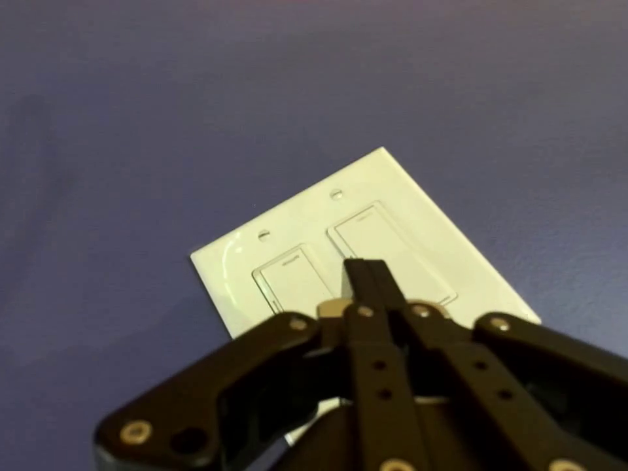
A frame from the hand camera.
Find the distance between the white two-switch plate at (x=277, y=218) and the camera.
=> 10.7 in
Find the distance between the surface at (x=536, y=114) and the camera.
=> 11.5 in
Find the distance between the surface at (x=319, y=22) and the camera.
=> 13.8 in
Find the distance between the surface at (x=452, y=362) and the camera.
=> 4.0 in
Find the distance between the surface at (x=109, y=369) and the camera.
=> 9.5 in
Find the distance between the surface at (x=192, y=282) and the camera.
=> 10.2 in
